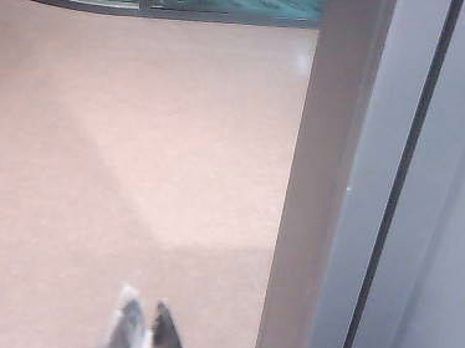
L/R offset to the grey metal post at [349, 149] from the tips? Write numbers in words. right by eighty-two millimetres
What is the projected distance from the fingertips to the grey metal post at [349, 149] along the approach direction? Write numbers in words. one hundred sixty-five millimetres
